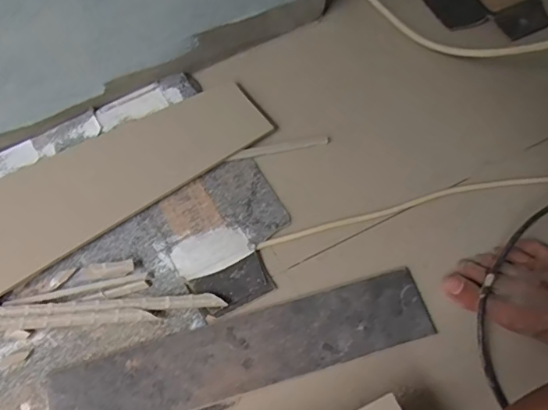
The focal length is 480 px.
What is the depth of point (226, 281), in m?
0.515
